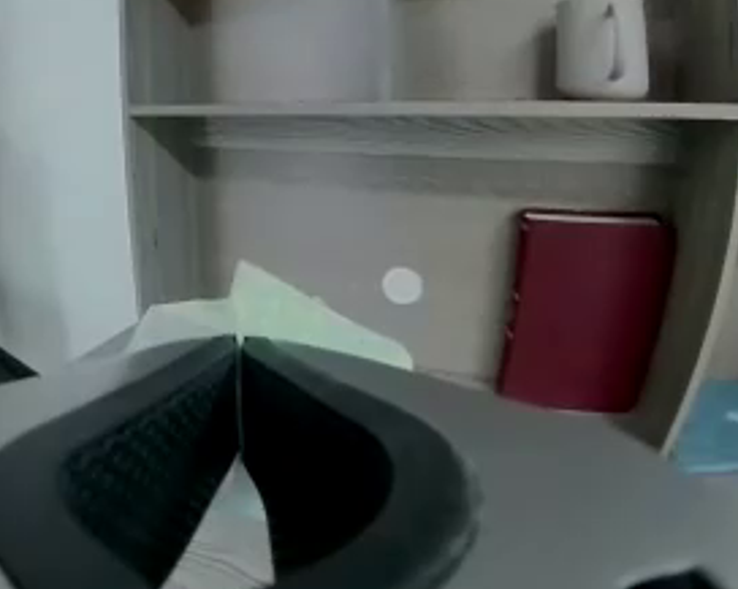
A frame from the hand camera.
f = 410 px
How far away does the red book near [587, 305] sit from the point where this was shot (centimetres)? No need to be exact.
46 centimetres, roughly.
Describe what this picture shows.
A dark gripper reaches over a grey desk toward a pale green cloth, with a dark red book standing in a wooden shelf unit, a white mug on the shelf above, and a blue item at the right edge.
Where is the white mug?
The white mug is on the shelf, above the dark red book.
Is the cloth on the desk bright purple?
No, the cloth is a pale, whitish green.
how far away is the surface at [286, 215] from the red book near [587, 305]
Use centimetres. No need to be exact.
Just about 37 centimetres.
